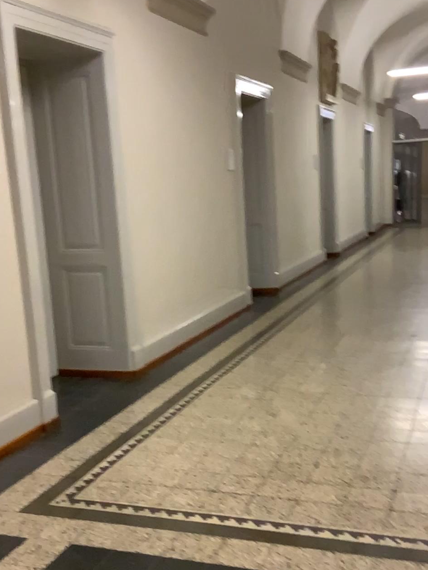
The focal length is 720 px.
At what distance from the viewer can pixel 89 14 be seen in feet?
16.1

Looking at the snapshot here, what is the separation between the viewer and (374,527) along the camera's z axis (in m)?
2.94

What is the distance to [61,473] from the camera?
3649 mm

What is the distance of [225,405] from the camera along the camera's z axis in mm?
4663

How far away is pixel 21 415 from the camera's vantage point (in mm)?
4099

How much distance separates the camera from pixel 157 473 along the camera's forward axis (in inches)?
143

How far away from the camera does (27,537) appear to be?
2991mm

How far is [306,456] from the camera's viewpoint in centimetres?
375

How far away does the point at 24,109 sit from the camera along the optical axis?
4.12m

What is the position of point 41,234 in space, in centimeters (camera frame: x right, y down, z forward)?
(-103, -30, 436)
